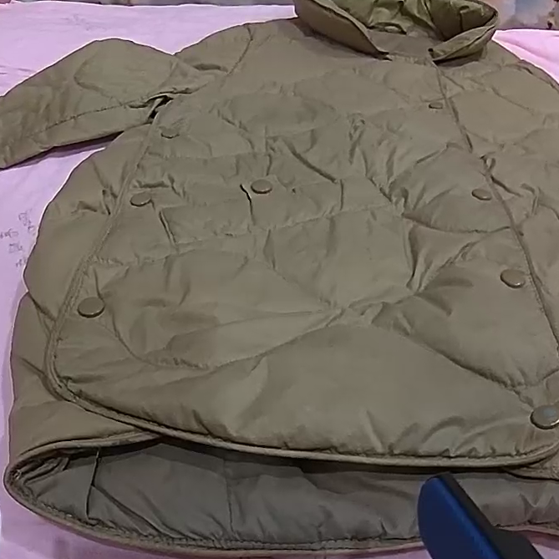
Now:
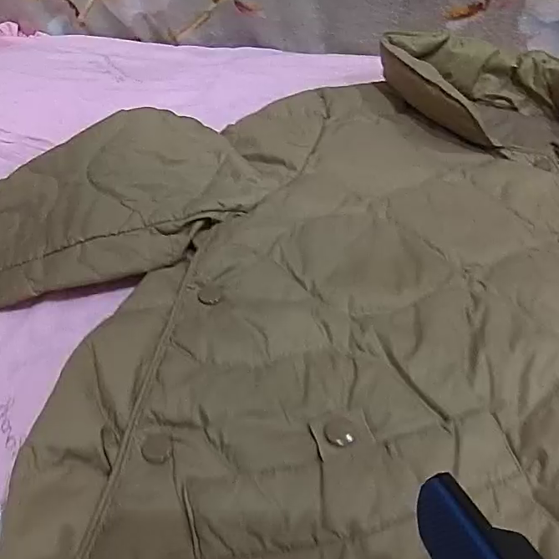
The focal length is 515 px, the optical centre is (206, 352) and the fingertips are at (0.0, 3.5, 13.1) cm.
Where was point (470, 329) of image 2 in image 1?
[350, 140]
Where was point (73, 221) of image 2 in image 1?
[67, 107]
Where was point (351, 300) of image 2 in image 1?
[266, 129]
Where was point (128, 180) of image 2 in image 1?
[105, 81]
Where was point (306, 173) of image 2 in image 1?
[235, 72]
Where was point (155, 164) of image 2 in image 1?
[124, 71]
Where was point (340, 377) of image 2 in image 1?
[260, 163]
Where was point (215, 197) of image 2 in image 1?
[170, 85]
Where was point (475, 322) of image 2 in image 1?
[354, 137]
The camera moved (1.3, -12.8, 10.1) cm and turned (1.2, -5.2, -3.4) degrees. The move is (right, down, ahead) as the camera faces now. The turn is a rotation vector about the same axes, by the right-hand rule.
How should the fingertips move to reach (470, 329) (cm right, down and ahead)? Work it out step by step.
Same point in image 1: (350, 140)
Lens distortion: too large to triangulate
Estimated depth ≈ 23.2 cm
Right of the camera ≈ 13.1 cm
Down from the camera ≈ -1.1 cm
From the fingertips = (right, down, depth) - fingertips = (13.1, -1.1, 23.2) - (0.0, 3.5, 13.1) = (13.1, -4.6, 10.1) cm
Would the fingertips close on that exact spot? no
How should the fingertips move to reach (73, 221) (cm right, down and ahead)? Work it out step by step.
Same point in image 1: (67, 107)
Lens distortion: too large to triangulate
Estimated depth ≈ 31.8 cm
Right of the camera ≈ -8.6 cm
Down from the camera ≈ -8.5 cm
From the fingertips = (right, down, depth) - fingertips = (-8.6, -8.5, 31.8) - (0.0, 3.5, 13.1) = (-8.6, -12.0, 18.7) cm
Would the fingertips close on that exact spot? no
